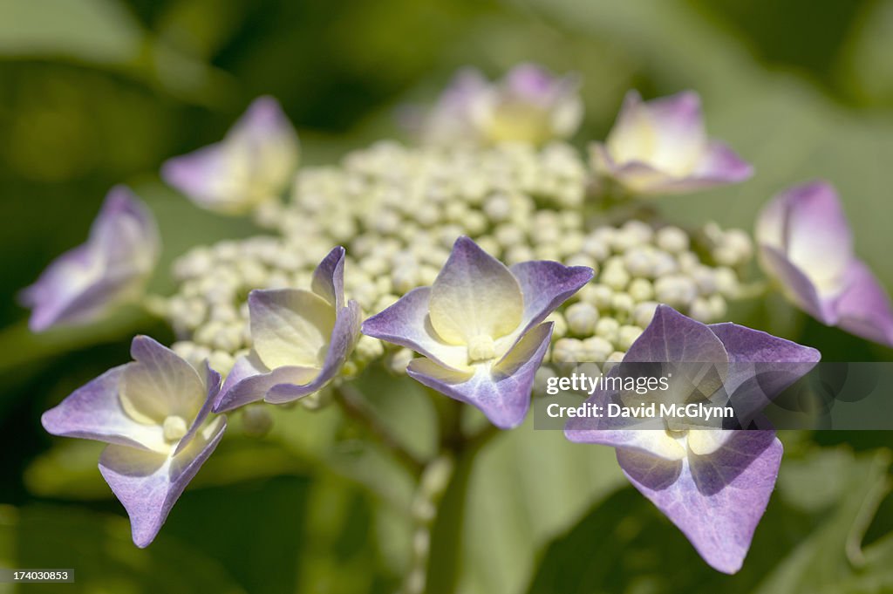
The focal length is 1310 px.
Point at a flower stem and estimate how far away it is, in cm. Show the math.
Position in the image: (376, 426)
Opposite edges: (337, 385), (420, 474)
Size in the image = sqrt((420 - 337)**2 + (474 - 385)**2) = 122 px
Actual size ~ 1.6 cm
Distance from the camera = focal length * actual size / size in the image = 1310 * 1.6 / 122 = 17.2 cm
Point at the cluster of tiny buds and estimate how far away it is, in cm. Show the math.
Position in the image: (422, 231)
Opposite edges: (177, 262), (748, 245)
Size in the image = sqrt((748 - 177)**2 + (262 - 245)**2) = 571 px
Actual size ~ 7.6 cm
Distance from the camera = focal length * actual size / size in the image = 1310 * 7.6 / 571 = 17.4 cm
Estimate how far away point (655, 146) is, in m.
0.18
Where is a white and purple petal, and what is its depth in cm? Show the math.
Position in the image: (712, 493)
Opposite edges: (633, 484), (769, 495)
Size in the image = sqrt((769 - 633)**2 + (495 - 484)**2) = 136 px
Actual size ~ 1.5 cm
Distance from the camera = focal length * actual size / size in the image = 1310 * 1.5 / 136 = 14.4 cm
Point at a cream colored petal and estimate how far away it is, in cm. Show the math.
Position in the image: (474, 297)
Opposite edges: (470, 239), (476, 336)
Size in the image = sqrt((476 - 470)**2 + (336 - 239)**2) = 97 px
Actual size ~ 1.1 cm
Distance from the camera = focal length * actual size / size in the image = 1310 * 1.1 / 97 = 14.9 cm
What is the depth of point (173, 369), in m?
0.15
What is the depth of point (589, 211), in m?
0.19
